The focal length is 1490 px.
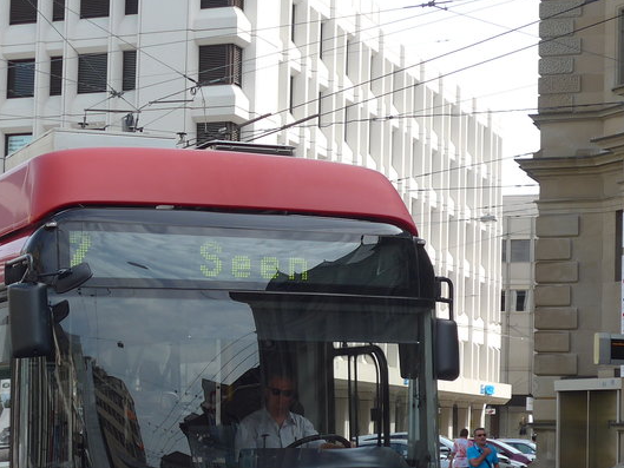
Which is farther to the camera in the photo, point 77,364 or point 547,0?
point 547,0

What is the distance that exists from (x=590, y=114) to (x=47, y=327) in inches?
1000

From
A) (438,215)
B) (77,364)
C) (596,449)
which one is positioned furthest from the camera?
(438,215)

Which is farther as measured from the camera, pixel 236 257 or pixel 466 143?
pixel 466 143

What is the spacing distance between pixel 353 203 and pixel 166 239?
4.01 ft

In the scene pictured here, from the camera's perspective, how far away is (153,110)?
51053mm

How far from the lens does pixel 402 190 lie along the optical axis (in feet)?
204

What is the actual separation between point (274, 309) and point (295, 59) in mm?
46519

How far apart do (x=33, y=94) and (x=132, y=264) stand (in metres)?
47.5

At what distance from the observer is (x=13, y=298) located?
24.4 feet

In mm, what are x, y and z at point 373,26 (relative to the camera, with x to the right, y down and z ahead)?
(2408, -8211, 60359)

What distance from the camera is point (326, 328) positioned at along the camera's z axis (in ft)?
26.6

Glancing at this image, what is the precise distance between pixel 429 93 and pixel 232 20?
1841 centimetres

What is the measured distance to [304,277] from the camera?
814cm

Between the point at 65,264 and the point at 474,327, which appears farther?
the point at 474,327

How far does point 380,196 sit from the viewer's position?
8.79m

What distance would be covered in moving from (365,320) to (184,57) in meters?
43.9

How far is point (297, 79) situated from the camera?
54.5 m

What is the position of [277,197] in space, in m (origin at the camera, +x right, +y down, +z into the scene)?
(-0.19, -0.21, 8.47)

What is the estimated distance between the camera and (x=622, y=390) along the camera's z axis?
28855 mm

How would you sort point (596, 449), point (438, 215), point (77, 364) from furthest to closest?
point (438, 215) → point (596, 449) → point (77, 364)

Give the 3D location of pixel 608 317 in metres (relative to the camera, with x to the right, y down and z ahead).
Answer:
(6.06, 1.73, 30.97)

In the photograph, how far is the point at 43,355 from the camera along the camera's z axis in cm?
742
